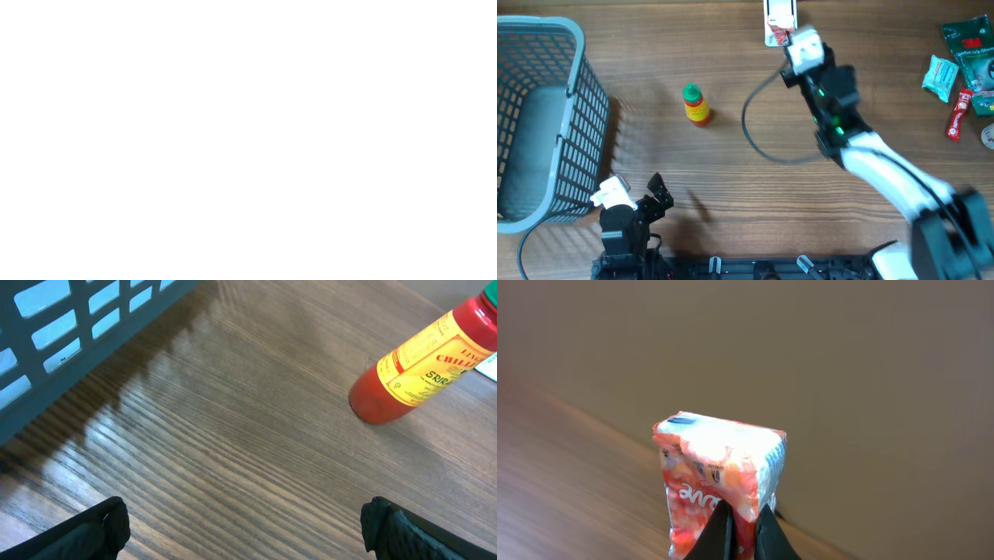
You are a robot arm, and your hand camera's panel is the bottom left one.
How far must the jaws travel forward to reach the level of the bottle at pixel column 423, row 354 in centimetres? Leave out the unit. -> 14.3
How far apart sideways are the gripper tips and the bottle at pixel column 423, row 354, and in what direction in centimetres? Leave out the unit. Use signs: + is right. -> 14.7
